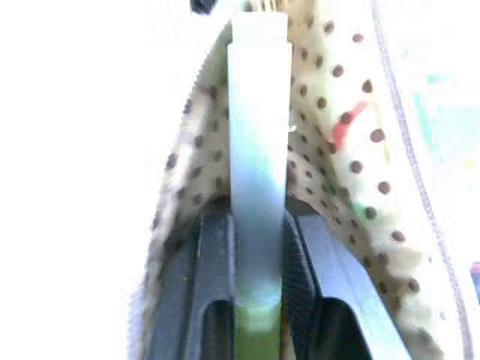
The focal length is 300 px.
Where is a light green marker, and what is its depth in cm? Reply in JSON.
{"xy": [258, 150], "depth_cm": 7.6}
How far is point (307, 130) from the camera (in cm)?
8.9
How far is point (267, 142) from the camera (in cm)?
7.5
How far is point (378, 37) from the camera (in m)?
0.073
